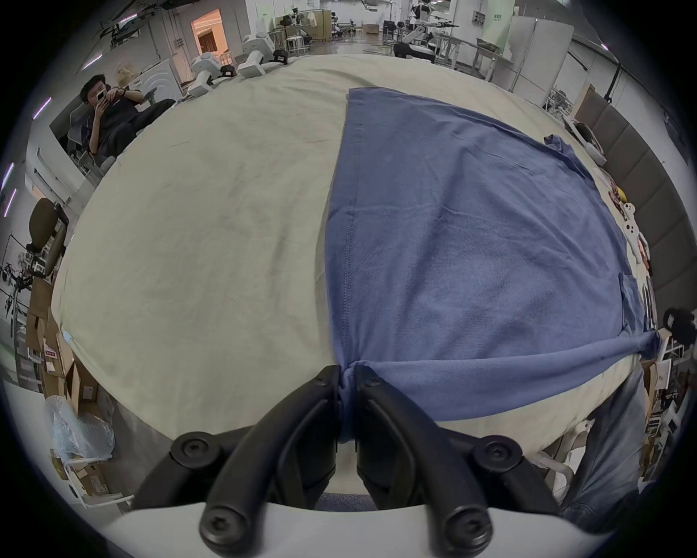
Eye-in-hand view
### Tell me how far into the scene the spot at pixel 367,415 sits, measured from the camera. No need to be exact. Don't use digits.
eight centimetres

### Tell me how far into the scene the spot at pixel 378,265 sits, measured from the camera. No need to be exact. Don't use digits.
fourteen centimetres

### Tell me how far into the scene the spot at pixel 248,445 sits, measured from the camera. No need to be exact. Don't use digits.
four centimetres

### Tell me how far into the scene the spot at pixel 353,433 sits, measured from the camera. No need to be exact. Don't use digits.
nine centimetres

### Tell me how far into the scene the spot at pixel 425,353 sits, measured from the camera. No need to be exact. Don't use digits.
twelve centimetres

